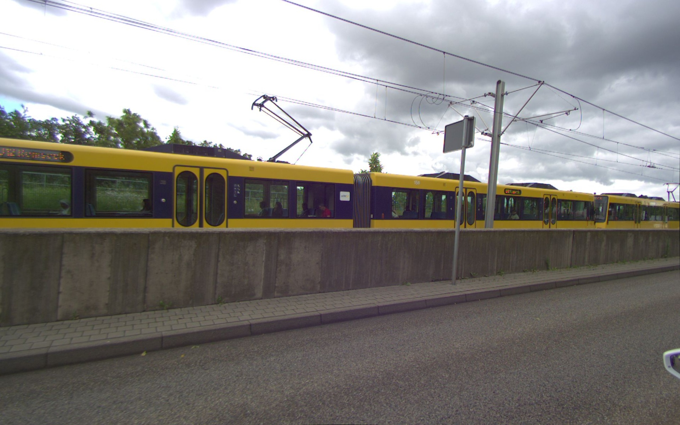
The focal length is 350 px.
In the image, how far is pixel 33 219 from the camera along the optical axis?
26.2 feet

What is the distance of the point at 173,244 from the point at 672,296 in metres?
9.35

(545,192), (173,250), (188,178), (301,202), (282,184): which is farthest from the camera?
(545,192)

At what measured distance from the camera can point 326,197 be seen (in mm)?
14437

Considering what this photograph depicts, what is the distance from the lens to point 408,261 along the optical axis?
6927 mm

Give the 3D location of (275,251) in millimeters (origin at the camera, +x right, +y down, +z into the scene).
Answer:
(-1073, 563, 5524)

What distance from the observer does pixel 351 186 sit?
41.8ft

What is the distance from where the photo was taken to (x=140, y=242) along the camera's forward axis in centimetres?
457

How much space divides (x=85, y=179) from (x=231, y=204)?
349 centimetres

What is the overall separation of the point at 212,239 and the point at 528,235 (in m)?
7.74

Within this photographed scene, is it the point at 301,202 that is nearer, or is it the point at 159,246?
the point at 159,246

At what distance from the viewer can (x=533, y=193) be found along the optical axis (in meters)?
18.9

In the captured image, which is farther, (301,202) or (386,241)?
(301,202)

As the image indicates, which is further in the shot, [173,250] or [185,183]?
[185,183]

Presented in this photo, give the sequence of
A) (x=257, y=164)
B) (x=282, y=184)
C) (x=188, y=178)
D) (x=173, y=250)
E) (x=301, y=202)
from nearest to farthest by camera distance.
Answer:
(x=173, y=250) < (x=188, y=178) < (x=257, y=164) < (x=301, y=202) < (x=282, y=184)

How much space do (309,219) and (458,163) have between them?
5839 millimetres

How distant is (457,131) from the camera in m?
7.29

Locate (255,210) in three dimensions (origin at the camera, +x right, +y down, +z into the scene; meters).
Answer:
(-2.65, -0.13, 10.62)

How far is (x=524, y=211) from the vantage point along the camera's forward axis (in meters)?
18.5

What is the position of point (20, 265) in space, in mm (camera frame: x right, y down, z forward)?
(-3677, 550, 3979)

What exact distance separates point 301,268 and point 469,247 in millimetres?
4101

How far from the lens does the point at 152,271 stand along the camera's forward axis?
463cm

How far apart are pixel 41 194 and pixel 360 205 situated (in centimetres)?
888
